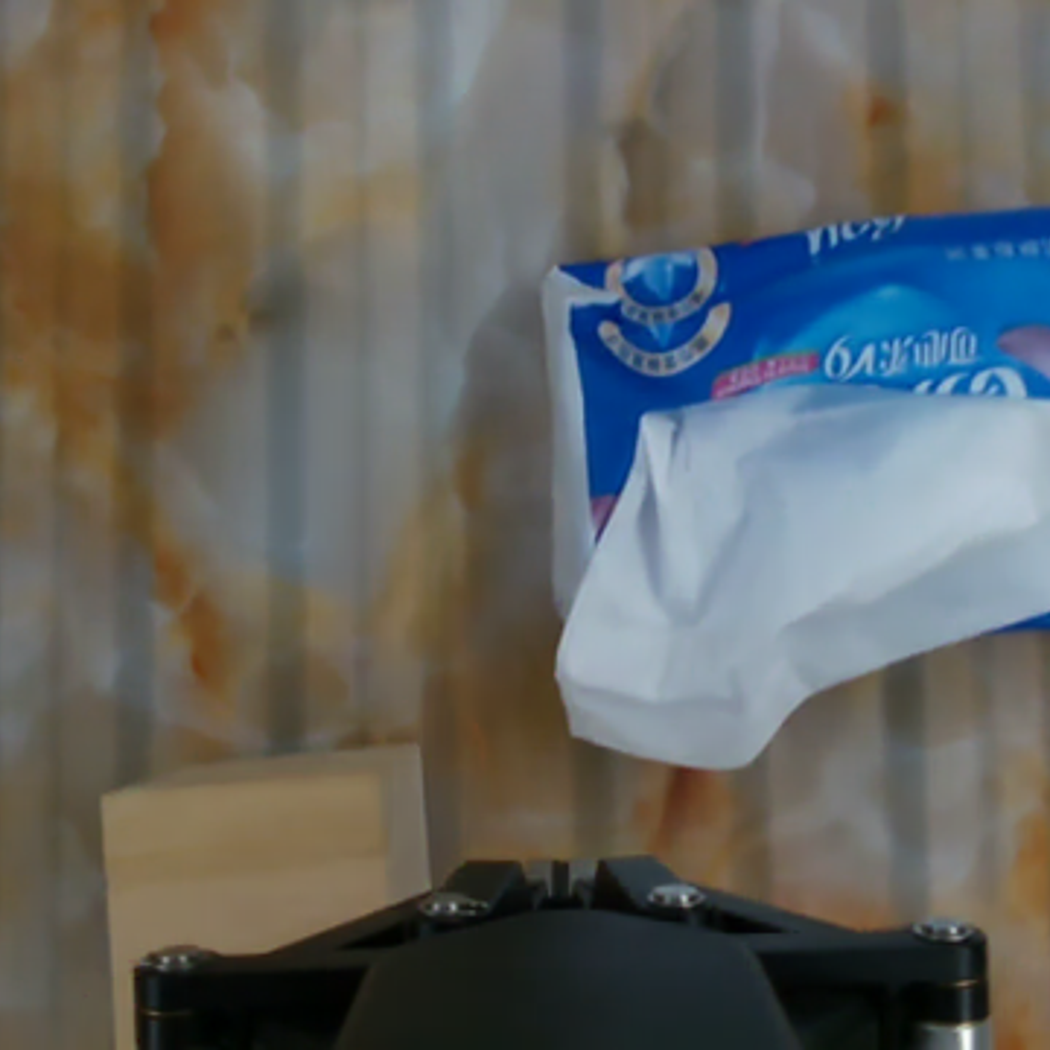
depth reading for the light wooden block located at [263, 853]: 28.4 centimeters
